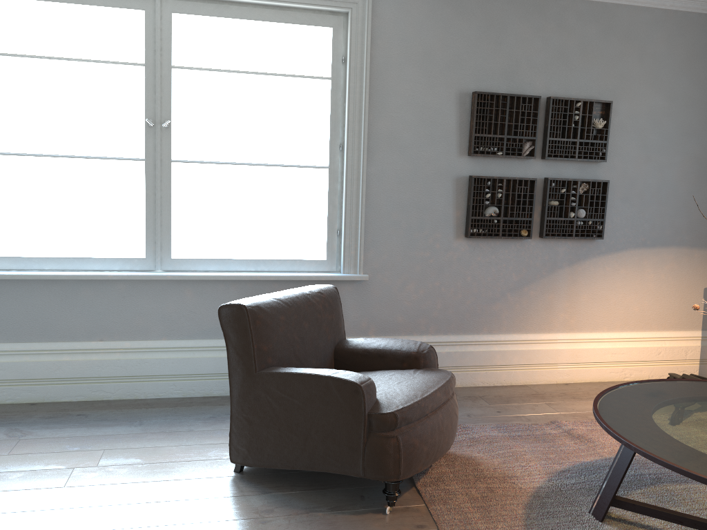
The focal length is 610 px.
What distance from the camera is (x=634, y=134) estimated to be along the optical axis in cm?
433

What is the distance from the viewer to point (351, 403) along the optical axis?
243cm

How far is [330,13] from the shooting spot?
12.6 feet

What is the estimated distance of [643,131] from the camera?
4.34 metres

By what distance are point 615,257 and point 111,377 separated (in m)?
3.50

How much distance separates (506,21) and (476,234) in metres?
1.41

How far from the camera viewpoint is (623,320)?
4.47 metres

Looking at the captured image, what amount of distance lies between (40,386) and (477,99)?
10.6ft

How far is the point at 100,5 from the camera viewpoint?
355 centimetres

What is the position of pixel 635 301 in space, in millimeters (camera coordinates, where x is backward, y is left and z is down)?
(-4473, -2061, 294)

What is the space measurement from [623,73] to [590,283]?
1.48 m

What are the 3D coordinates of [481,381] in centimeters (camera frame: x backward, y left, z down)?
(-423, -89, 84)

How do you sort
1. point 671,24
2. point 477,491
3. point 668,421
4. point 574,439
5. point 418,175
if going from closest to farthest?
1. point 668,421
2. point 477,491
3. point 574,439
4. point 418,175
5. point 671,24

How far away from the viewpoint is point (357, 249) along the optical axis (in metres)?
3.97

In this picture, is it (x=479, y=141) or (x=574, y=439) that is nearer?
(x=574, y=439)

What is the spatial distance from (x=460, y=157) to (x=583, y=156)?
91 cm

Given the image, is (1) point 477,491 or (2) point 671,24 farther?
(2) point 671,24

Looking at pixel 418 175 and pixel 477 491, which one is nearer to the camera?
pixel 477 491

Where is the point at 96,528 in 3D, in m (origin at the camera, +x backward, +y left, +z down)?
(-2.30, 0.97, 1.01)

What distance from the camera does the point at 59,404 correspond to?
142 inches

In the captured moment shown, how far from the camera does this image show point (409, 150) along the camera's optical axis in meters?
3.99

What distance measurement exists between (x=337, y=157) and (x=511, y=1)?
5.09ft

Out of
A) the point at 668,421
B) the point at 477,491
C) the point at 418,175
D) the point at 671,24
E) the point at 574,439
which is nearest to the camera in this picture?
the point at 668,421
